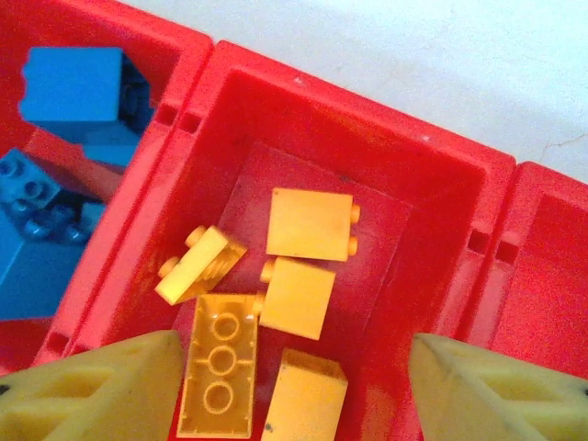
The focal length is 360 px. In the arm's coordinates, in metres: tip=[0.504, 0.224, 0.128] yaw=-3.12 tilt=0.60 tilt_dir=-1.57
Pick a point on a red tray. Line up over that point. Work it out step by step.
Red tray: at (441, 175)
Spot straight below the gripper: (294, 316)
Gap right in the image ≈ 0.060 m
Gap up in the image ≈ 0.059 m
Image right, in the arm's axes = (cos(yaw), sin(yaw)) = (cos(-3.12), sin(-3.12)) = (-1.000, -0.022)
Image up, in the arm's axes = (-sin(yaw), cos(yaw)) = (0.022, -1.000)
Move = gap right × image right + gap up × image up = 0.060 × (-1.000, -0.022) + 0.059 × (0.022, -1.000) = (-0.059, -0.060) m
Target = tip + move = (0.504, 0.224) + (-0.059, -0.060) = (0.445, 0.164) m
Length of the move = √((-0.059)² + (-0.060)²) = 0.084 m
Lined up before the move (within 0.02 m)? 0.084 ≥ 0.02, so no
